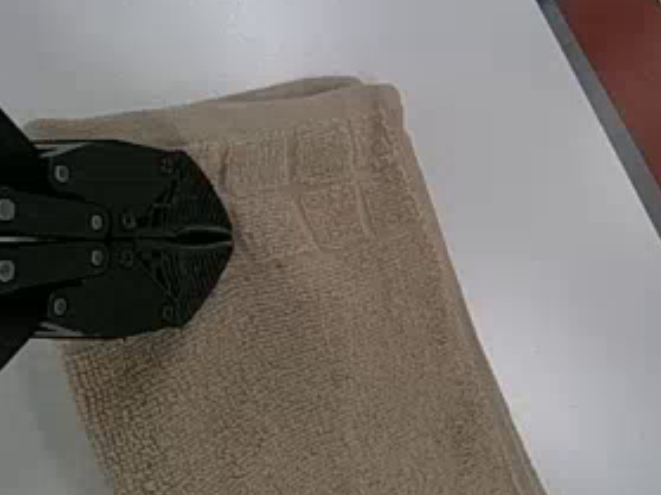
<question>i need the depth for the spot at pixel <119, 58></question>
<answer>36.7 centimeters.</answer>
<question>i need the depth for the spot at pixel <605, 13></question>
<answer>182.0 centimeters.</answer>
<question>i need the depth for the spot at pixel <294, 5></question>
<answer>42.8 centimeters.</answer>
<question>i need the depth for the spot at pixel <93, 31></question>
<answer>36.4 centimeters.</answer>
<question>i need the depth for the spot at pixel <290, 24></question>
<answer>42.3 centimeters.</answer>
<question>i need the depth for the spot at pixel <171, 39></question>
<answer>38.4 centimeters.</answer>
